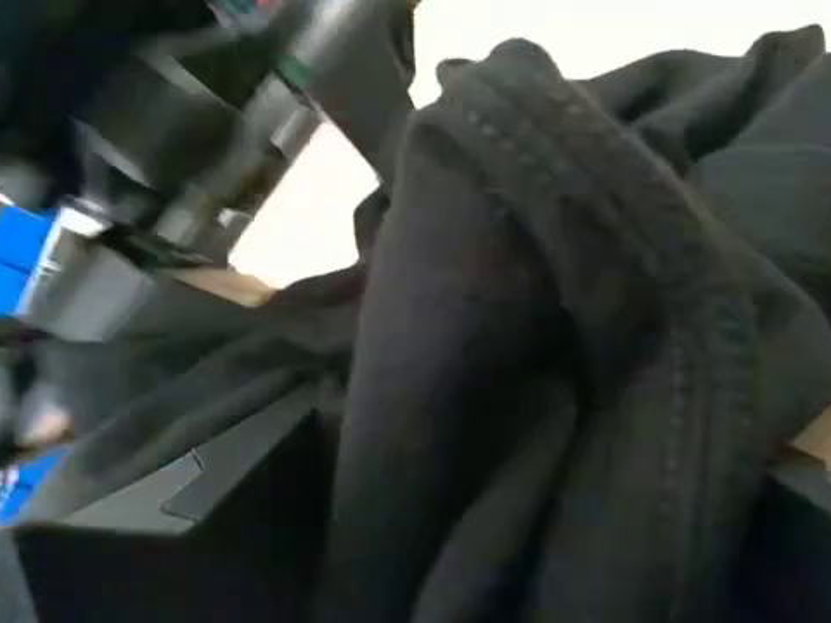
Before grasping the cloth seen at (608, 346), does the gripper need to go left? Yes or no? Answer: No
